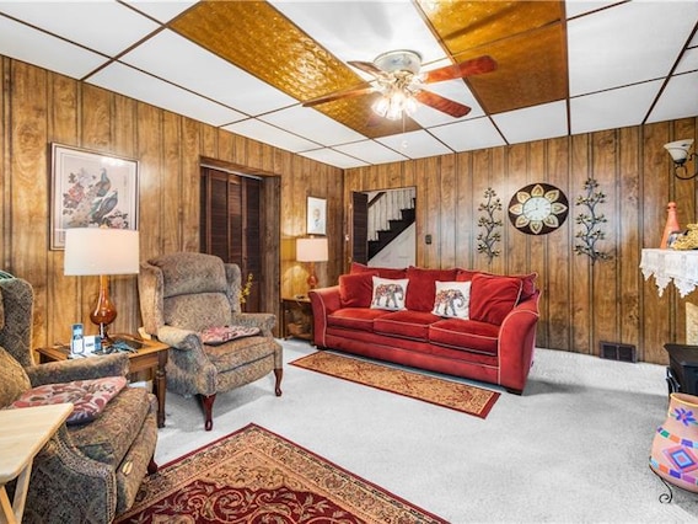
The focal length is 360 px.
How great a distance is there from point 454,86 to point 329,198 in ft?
9.87

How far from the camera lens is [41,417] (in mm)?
1063

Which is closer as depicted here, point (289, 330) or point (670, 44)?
point (670, 44)

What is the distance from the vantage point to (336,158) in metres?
5.23

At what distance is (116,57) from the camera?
2.42m

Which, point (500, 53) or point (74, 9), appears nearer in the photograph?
point (74, 9)

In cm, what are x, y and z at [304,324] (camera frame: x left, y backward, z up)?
(59, -465, -81)

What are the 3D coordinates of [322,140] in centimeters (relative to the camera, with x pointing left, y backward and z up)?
(33, -440, 149)

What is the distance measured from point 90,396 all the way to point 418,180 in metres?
4.73

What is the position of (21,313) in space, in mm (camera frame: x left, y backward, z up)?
(1650, -1731, -257)

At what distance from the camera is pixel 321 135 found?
4.19 meters

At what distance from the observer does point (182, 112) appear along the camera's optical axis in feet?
11.2

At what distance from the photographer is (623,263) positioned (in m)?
4.12

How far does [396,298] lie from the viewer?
4.24 metres

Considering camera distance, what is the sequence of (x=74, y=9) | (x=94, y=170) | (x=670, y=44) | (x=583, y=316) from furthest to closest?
(x=583, y=316), (x=94, y=170), (x=670, y=44), (x=74, y=9)

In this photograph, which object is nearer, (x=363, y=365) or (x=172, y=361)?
(x=172, y=361)

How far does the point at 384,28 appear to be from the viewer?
2144 millimetres

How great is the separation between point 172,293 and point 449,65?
8.86ft

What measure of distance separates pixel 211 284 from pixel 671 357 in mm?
3529

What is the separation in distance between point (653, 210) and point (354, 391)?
3720mm

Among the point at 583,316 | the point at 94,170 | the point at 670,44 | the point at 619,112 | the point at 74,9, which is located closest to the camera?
the point at 74,9

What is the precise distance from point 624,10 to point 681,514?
256 cm

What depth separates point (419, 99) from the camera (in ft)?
8.24
